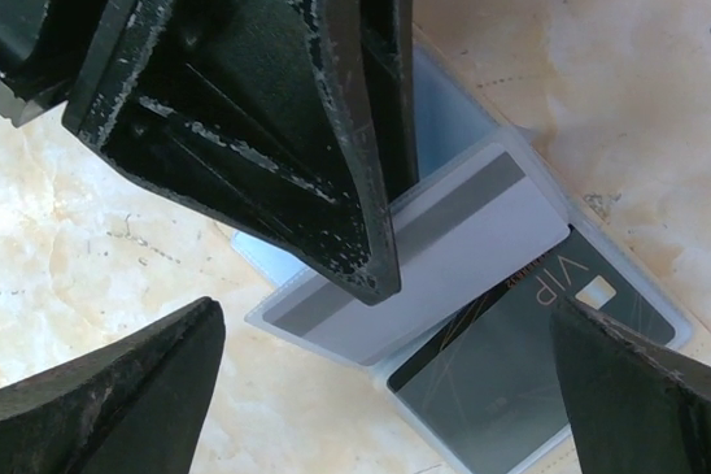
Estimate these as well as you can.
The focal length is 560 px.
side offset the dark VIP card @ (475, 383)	3.0 centimetres right
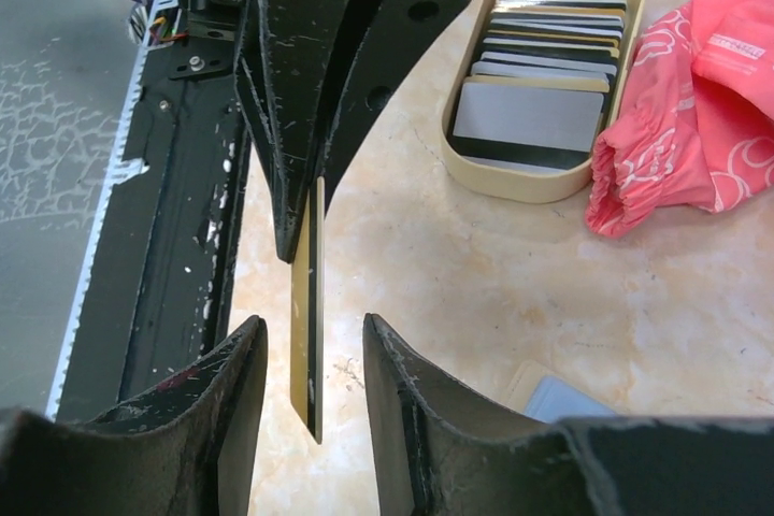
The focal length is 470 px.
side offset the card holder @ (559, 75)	15.6 centimetres right
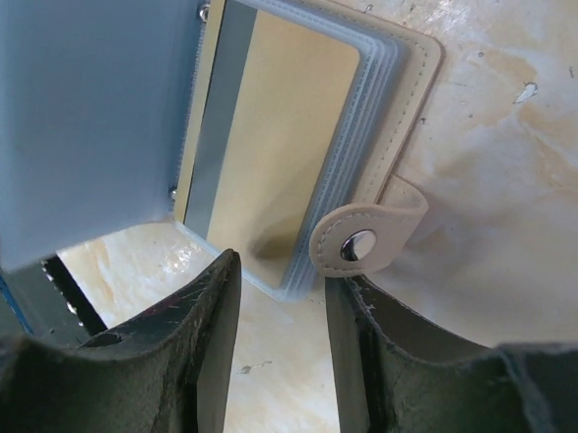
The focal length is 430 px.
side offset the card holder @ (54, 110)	6.6 centimetres left
